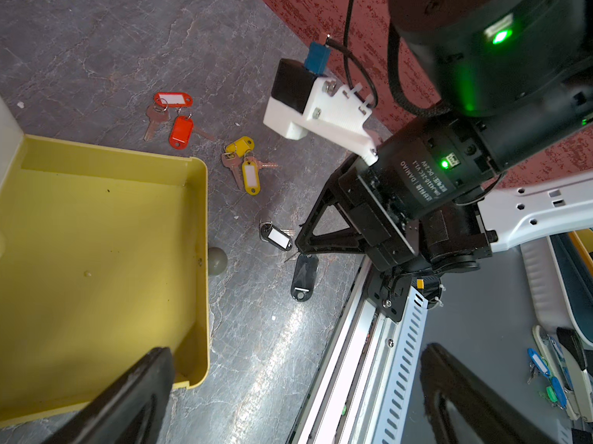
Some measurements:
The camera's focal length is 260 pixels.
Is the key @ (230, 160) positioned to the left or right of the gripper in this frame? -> Left, that's it.
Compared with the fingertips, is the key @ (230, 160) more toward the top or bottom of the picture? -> The key @ (230, 160) is nearer the top of the picture than the fingertips.
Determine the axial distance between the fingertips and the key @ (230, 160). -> Estimated 289 mm.
